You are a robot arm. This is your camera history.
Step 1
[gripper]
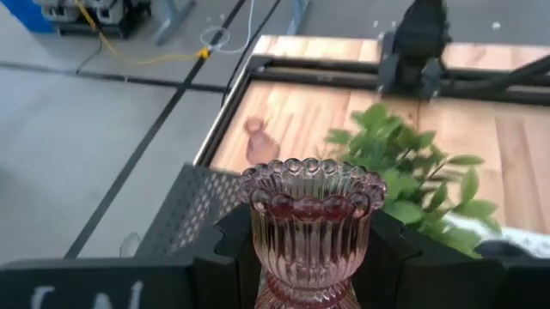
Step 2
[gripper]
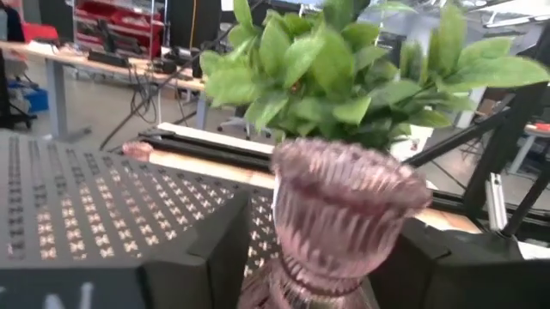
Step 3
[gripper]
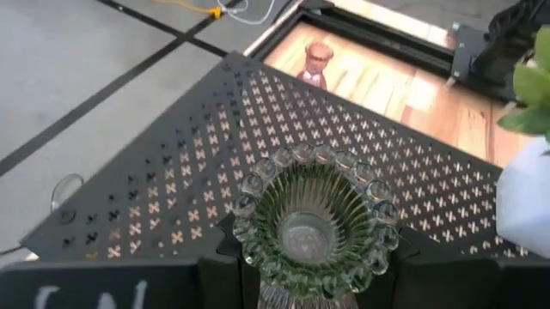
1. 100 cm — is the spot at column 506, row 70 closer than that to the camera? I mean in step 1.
yes
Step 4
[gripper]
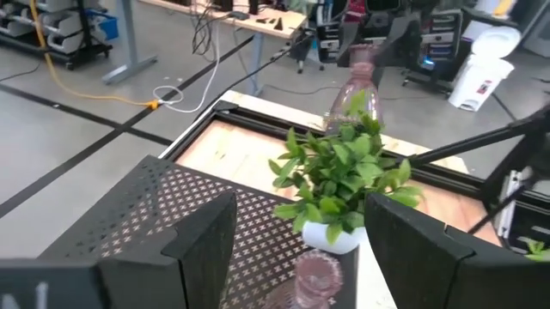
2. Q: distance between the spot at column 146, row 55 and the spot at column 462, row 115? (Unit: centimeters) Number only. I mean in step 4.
374
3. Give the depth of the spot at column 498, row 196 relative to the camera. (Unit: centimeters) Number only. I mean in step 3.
20
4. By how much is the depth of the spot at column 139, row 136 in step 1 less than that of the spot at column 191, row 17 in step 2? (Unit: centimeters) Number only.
238
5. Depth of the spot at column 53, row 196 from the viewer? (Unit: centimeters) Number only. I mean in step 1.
169
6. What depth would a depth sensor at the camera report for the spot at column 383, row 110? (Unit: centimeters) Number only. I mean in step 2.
12
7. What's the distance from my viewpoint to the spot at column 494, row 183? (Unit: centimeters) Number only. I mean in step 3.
22
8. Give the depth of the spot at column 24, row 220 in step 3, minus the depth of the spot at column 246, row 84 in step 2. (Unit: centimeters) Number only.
98
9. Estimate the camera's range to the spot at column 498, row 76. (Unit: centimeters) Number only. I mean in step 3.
48
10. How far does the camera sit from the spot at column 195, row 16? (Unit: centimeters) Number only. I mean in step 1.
266
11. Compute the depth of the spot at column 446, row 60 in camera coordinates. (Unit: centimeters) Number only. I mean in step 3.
54
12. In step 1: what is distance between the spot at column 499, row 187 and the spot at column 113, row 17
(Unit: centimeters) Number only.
300
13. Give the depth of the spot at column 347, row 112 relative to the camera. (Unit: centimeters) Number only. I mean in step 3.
24
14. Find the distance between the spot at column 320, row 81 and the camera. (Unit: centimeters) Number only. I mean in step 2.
11
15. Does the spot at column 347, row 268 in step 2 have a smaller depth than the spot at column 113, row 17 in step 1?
yes
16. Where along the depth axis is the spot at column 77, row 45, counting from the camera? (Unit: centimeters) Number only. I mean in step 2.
213
